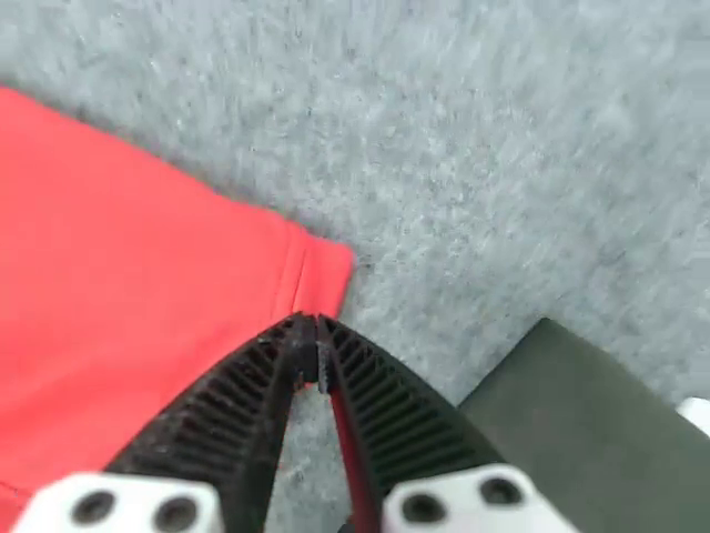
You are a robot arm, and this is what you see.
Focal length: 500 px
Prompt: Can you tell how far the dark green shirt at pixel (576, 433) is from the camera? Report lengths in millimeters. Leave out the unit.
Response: 181

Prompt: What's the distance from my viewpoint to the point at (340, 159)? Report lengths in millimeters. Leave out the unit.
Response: 186

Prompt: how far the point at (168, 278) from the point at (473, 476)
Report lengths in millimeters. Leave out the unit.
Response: 130

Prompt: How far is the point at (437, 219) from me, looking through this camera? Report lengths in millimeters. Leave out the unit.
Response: 195

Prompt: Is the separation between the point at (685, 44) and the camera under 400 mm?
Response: yes

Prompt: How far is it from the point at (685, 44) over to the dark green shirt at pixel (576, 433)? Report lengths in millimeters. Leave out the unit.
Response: 156

